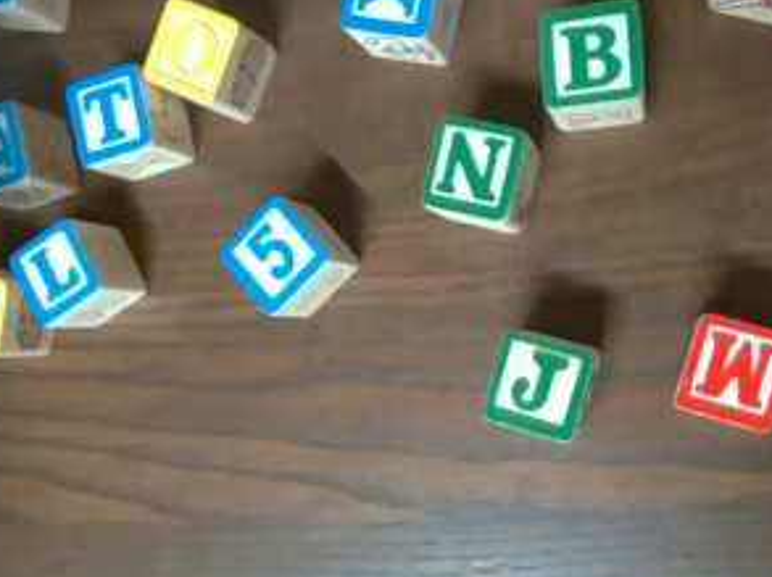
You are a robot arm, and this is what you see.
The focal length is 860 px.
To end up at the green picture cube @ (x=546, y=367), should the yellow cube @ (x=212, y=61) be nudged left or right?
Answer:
right
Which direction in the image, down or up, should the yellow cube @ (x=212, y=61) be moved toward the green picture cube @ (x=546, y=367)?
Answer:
down
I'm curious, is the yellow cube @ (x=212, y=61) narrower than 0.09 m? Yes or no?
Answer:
Yes
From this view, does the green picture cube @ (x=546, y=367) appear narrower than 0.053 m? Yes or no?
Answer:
Yes
